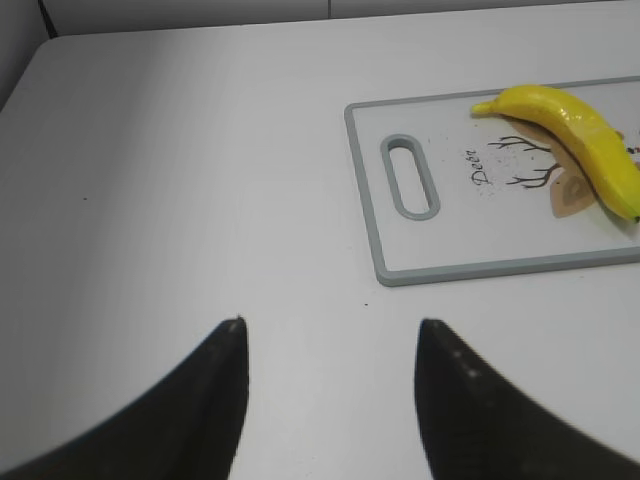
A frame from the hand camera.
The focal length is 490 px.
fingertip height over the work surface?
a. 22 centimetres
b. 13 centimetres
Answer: a
